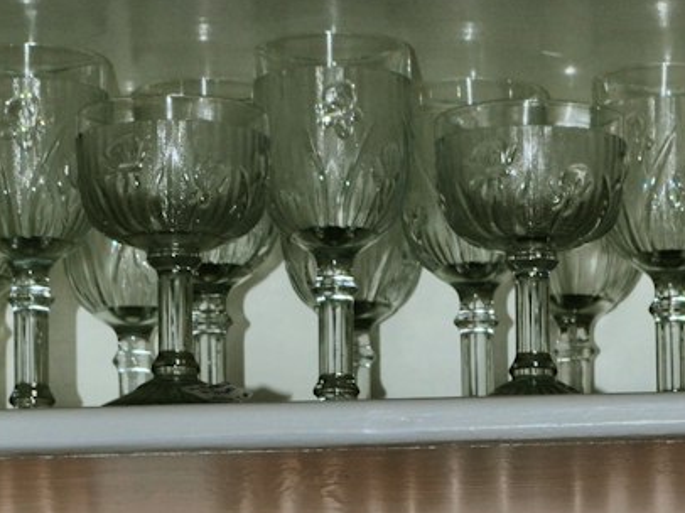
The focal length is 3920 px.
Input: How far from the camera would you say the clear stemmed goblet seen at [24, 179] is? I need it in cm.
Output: The depth is 161.0 cm.
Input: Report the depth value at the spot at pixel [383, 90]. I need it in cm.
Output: It's about 159.9 cm away.
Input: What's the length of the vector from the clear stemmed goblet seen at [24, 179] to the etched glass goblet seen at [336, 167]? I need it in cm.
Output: Roughly 12.9 cm in a straight line.
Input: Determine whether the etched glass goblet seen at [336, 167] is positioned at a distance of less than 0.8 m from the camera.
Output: no
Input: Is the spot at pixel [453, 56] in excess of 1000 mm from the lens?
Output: yes
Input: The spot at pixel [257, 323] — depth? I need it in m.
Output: Somewhere near 1.794 m.
